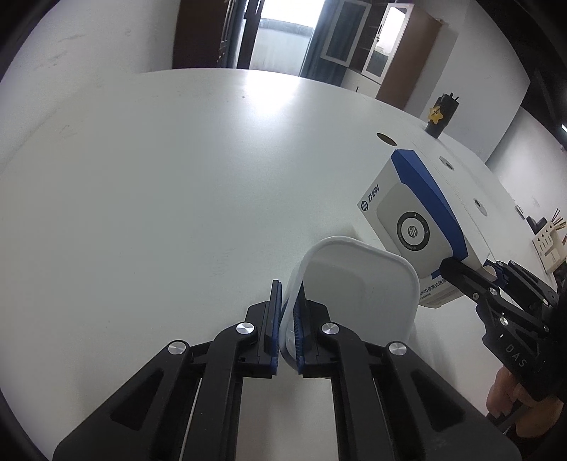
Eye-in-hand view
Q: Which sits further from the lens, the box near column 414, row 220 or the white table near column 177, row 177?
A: the white table
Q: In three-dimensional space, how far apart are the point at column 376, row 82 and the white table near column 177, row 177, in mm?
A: approx. 2309 mm
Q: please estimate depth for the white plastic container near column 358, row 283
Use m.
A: approx. 0.109 m
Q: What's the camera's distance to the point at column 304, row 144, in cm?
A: approx. 33.1 cm
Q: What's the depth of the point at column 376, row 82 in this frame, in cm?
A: approx. 167.0 cm
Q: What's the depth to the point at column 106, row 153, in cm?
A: approx. 22.5 cm
